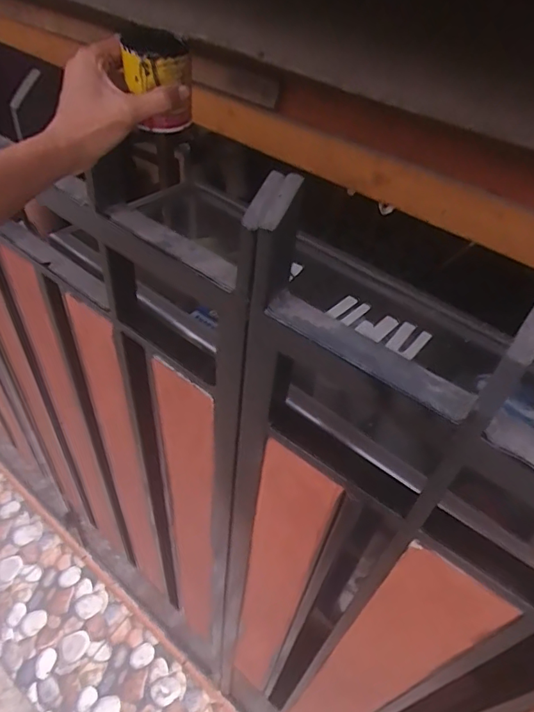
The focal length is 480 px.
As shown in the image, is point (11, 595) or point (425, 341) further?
point (11, 595)

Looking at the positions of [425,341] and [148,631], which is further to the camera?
[148,631]

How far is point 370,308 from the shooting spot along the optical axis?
34.61 inches

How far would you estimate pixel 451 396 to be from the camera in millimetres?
337

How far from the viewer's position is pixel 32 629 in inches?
68.57

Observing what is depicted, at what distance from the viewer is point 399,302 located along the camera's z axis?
2.953 ft

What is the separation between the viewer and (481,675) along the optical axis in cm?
47.8

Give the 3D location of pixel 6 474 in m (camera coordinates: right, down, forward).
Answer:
(-1.154, 0.527, 2.123)

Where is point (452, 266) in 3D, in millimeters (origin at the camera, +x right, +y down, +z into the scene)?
(773, -372, 1996)

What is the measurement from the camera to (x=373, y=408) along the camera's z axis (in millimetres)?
920

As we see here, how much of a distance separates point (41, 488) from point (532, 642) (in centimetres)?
201.5

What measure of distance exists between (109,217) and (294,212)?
21.3 cm

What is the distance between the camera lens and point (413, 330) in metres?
0.834

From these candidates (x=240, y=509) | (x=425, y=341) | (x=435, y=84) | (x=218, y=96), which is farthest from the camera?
(x=425, y=341)

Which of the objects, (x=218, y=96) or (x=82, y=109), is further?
(x=218, y=96)

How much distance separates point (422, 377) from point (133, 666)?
5.857ft

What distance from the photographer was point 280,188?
338 mm

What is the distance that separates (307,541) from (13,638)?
1701 mm

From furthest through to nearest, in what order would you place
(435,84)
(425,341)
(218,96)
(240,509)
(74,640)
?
1. (74,640)
2. (425,341)
3. (240,509)
4. (218,96)
5. (435,84)

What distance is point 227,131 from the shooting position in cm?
65.2

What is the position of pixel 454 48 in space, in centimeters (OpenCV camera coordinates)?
(12.8, -21.0, 32.7)

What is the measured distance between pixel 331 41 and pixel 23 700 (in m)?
2.070

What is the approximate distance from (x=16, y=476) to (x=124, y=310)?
1832 millimetres
